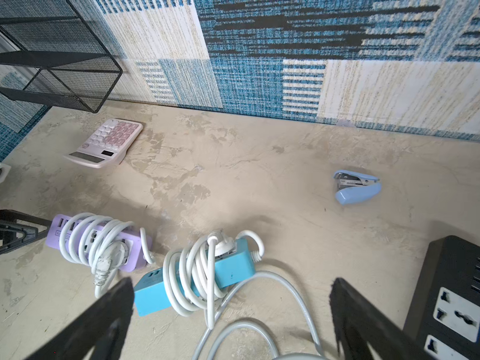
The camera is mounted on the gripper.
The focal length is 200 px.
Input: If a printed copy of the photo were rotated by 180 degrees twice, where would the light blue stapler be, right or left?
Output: Right
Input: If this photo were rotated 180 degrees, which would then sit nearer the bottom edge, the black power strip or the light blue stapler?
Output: The light blue stapler
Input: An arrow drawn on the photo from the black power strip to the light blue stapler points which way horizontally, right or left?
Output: Left
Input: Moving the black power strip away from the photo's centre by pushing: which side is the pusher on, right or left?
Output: Left
